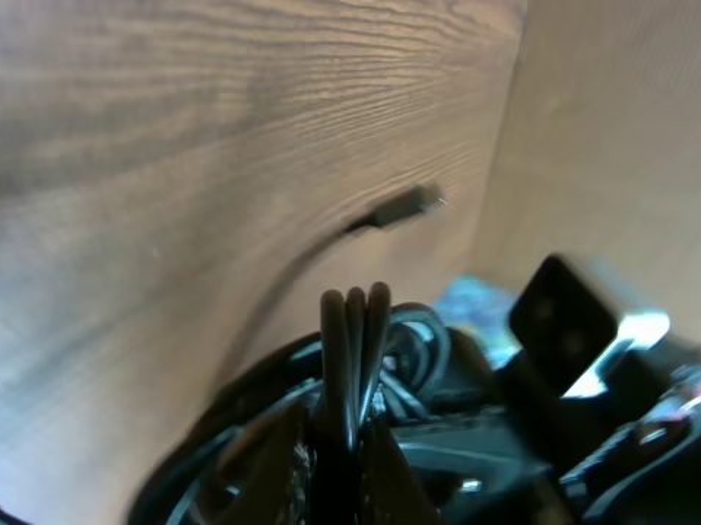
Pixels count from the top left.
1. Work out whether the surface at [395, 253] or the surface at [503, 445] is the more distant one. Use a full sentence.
As for the surface at [395, 253] and the surface at [503, 445], the farther away is the surface at [395, 253].
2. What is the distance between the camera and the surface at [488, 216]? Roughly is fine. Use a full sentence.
The z-distance from the camera to the surface at [488, 216] is 809mm.
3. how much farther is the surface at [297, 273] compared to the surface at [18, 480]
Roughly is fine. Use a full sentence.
The offset in depth of the surface at [297, 273] relative to the surface at [18, 480] is 157mm.
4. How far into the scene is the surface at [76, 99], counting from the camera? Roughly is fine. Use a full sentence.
The range from the camera to the surface at [76, 99] is 211mm.
